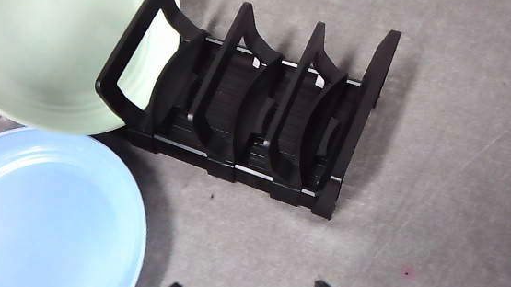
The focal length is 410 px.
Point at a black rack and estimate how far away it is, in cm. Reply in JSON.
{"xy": [273, 124], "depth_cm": 26.6}
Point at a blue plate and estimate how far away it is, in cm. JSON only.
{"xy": [45, 221], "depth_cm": 33.9}
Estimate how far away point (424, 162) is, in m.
0.328
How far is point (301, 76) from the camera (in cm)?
27.8
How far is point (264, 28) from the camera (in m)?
0.386
